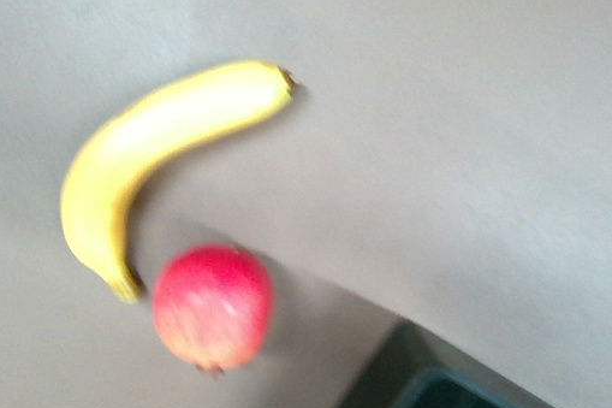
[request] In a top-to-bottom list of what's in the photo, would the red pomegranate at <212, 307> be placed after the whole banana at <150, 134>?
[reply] yes
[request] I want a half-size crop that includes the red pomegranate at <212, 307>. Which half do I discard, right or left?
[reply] right
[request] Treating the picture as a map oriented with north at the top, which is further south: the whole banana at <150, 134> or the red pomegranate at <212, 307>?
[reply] the red pomegranate
